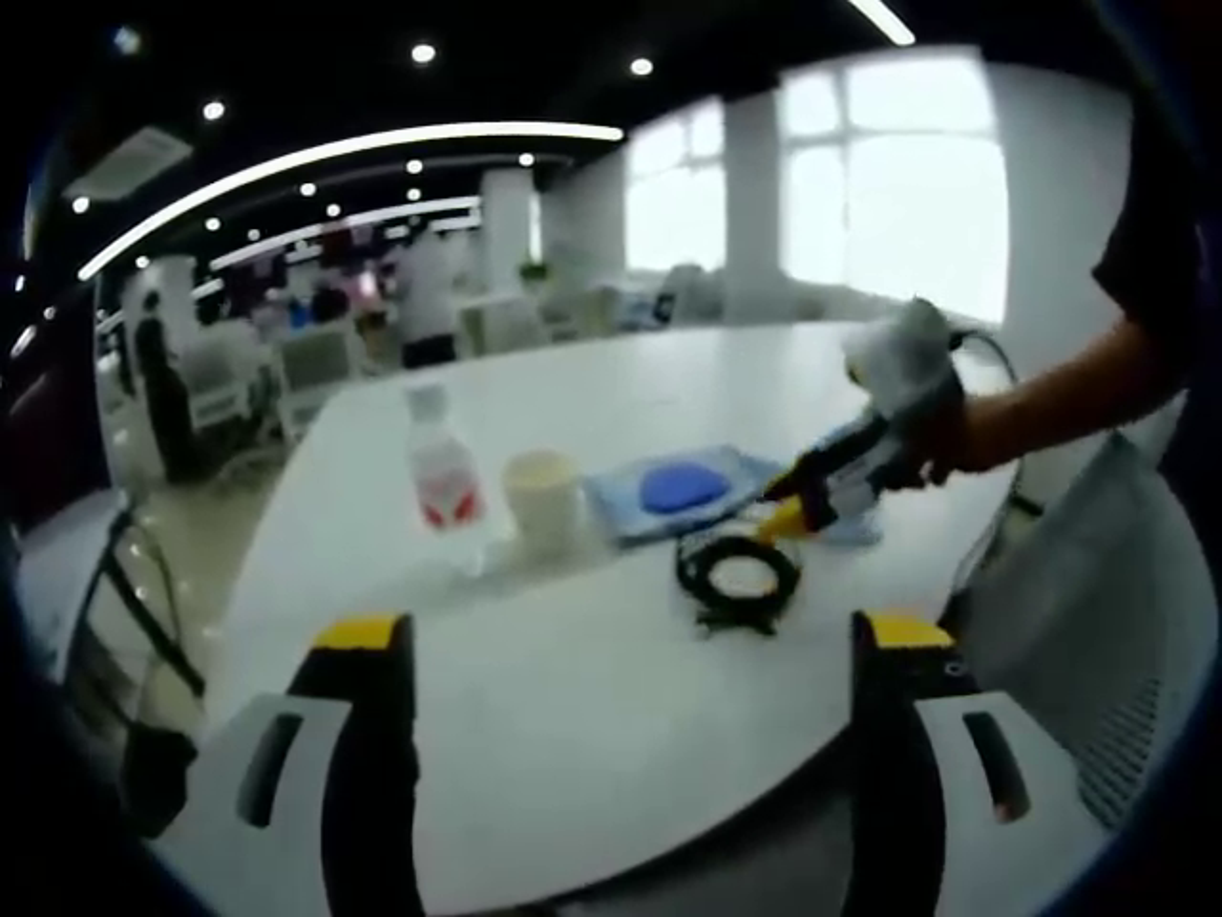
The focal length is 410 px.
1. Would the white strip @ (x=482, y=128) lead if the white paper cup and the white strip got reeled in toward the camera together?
no
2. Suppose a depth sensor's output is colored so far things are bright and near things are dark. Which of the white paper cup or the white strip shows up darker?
the white paper cup
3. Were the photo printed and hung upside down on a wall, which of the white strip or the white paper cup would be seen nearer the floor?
the white strip
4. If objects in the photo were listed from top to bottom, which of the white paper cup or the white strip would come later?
the white paper cup
